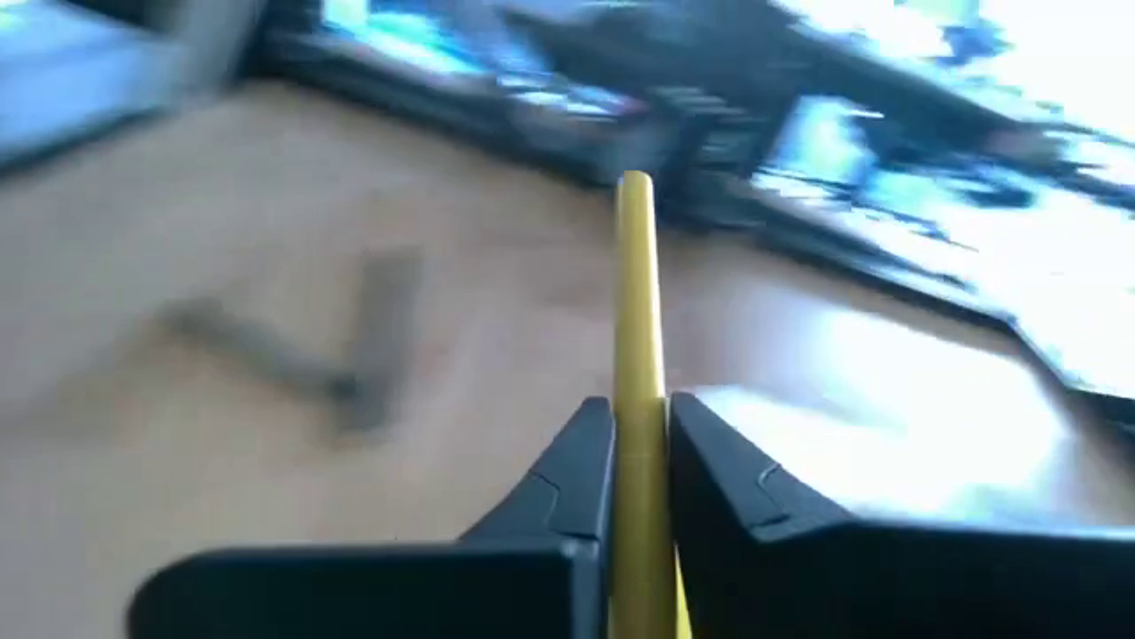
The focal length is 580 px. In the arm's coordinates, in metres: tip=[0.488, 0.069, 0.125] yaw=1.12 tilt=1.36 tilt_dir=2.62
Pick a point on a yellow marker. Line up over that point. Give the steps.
Yellow marker: pixel (637, 338)
Spot straight below the gripper: (628, 421)
Gap right in the picture ≈ -0.002 m
Gap up in the picture ≈ 0.009 m
Picture right, in the arm's axes = (cos(yaw), sin(yaw)) = (cos(1.12), sin(1.12)) = (0.436, 0.900)
Picture up, in the arm's axes = (-sin(yaw), cos(yaw)) = (-0.900, 0.436)
Move = gap right × picture right + gap up × picture up = -0.002 × (0.436, 0.900) + 0.009 × (-0.900, 0.436) = (-0.009, 0.002) m
Target = tip + move = (0.488, 0.069) + (-0.009, 0.002) = (0.479, 0.071) m
Length of the move = √((-0.009)² + 0.002²) = 0.009 m
Lined up already (within 0.02 m)? 0.009 < 0.02, so yes
